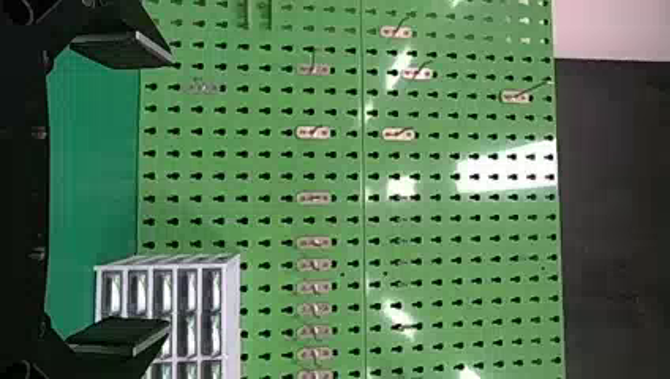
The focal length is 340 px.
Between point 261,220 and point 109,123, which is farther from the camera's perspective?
point 261,220

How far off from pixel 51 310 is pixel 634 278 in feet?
4.30

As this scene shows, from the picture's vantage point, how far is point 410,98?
812 millimetres

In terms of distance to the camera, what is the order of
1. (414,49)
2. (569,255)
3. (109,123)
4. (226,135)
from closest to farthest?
(109,123) < (226,135) < (414,49) < (569,255)

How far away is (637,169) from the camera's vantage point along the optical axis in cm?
93.9

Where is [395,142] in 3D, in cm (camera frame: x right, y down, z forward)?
(14.6, -11.6, 80.3)

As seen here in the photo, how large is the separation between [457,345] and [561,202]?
0.47 meters

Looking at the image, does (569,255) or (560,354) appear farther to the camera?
(569,255)

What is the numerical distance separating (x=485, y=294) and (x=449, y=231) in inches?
6.92

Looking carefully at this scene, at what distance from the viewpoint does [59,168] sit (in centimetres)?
49.4

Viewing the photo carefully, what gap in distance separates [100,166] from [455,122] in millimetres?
751

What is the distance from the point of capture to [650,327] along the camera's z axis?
0.93 m

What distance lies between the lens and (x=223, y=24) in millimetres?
784

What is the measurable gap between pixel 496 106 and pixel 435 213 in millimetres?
311

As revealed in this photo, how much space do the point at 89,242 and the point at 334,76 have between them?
590mm

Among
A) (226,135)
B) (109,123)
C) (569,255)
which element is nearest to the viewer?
(109,123)

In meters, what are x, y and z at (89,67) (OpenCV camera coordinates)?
(-0.409, -0.209, 0.564)

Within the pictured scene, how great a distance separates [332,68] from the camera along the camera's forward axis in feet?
2.64

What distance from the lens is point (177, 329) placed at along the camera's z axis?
1.915ft

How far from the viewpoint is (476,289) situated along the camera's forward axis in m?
0.81

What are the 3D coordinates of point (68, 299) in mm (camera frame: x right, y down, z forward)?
(-405, 164, 516)

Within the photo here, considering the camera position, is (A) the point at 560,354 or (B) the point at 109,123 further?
(A) the point at 560,354

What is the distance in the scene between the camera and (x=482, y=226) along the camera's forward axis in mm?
818
